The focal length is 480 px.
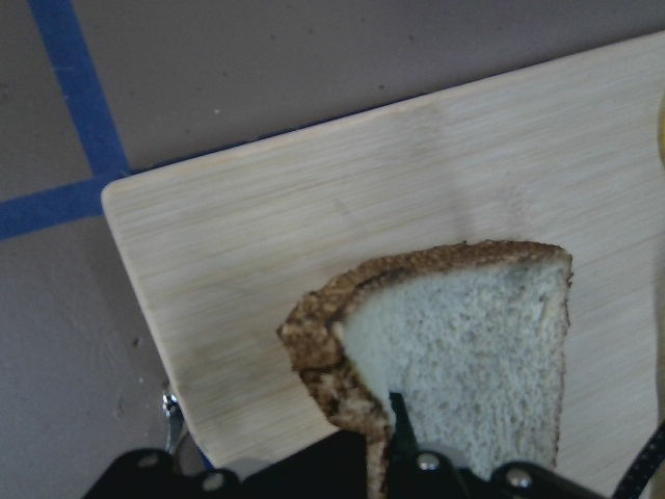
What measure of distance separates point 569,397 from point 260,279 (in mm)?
136

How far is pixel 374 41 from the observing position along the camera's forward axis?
15.0cm

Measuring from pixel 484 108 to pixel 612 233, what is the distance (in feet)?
0.244

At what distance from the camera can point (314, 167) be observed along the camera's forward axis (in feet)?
0.469

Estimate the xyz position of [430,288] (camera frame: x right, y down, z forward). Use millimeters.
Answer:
(29, 12, 147)

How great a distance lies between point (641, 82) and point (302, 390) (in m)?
0.162

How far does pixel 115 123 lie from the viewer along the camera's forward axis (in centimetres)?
13.3

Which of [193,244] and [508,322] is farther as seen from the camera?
[508,322]

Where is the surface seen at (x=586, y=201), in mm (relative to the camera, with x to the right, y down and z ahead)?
(92, -18, 177)

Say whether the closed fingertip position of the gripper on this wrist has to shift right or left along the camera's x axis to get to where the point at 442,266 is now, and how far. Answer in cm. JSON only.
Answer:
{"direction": "right", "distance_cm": 2.1}

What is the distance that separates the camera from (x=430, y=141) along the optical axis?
0.502 feet

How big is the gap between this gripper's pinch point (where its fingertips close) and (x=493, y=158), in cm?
9.7

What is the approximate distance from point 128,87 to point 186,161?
0.025 metres

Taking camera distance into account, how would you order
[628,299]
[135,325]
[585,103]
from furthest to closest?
[628,299] → [585,103] → [135,325]

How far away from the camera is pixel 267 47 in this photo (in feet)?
0.463

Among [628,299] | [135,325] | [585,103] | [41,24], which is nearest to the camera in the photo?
[41,24]

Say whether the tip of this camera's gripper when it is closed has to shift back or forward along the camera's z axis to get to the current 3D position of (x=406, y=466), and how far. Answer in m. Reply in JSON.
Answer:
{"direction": "back", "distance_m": 0.048}

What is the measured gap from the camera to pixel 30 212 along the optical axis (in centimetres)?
13.1

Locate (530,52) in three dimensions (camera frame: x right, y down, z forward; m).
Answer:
(0.068, -0.068, 0.168)

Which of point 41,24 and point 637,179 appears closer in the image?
point 41,24

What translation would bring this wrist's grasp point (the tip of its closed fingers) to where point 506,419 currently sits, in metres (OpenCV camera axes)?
(0.047, 0.000, 0.005)

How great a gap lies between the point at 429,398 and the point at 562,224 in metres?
0.080

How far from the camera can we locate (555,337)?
16.7cm

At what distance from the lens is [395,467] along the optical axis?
0.376 ft

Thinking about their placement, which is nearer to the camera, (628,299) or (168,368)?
(168,368)

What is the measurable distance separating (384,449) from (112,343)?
0.281 ft

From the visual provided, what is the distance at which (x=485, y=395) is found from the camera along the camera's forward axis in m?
0.161
